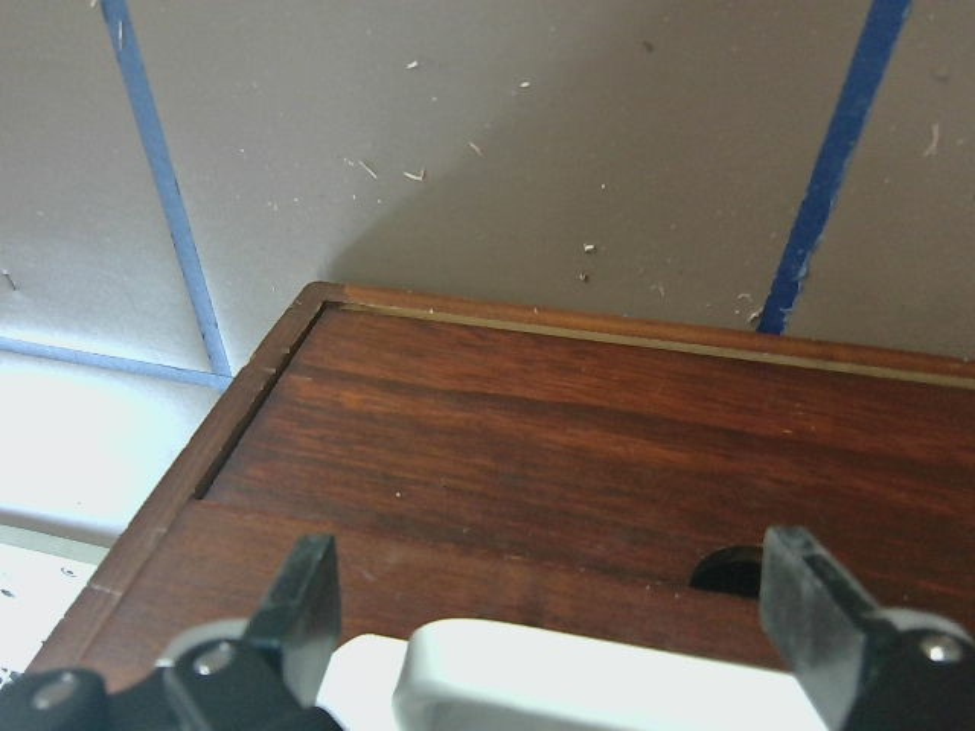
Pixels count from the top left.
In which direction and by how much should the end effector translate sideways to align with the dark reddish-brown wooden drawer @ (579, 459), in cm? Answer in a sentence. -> The side offset from the fingertips to the dark reddish-brown wooden drawer @ (579, 459) works out to 1.2 centimeters to the right.
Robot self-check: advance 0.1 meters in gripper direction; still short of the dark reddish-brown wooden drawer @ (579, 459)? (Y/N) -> N
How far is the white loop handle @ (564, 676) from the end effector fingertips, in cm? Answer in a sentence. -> The straight-line distance between the gripper tips and the white loop handle @ (564, 676) is 3.8 centimeters.
